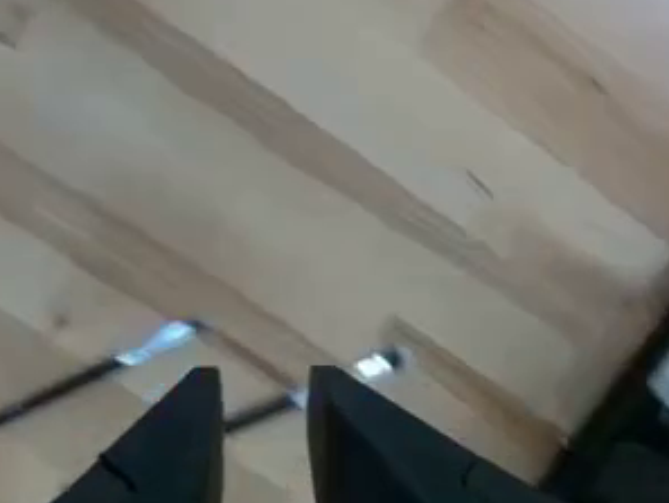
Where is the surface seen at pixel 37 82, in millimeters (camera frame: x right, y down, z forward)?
(-115, -66, 271)

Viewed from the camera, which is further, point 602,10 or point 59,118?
point 602,10

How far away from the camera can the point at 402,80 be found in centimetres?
30.1

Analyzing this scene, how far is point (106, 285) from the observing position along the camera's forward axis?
11.19 inches

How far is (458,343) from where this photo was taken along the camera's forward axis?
0.32m

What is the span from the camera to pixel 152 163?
11.18 inches

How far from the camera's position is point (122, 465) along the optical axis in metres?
0.07

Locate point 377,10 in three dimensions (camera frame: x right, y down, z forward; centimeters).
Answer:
(1.5, -9.4, 29.7)

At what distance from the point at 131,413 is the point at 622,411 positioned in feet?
0.66

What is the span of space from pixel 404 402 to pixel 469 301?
0.164 feet

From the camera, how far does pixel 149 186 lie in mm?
284

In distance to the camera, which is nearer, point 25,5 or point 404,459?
point 404,459

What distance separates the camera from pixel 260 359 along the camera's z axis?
11.81 inches

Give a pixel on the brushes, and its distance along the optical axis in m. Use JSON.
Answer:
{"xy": [57, 395], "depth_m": 0.284}

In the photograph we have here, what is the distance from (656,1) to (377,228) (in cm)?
14.3

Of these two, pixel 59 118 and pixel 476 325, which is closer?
pixel 59 118

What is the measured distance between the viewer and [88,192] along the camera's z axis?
280mm

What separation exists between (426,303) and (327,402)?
22.0cm
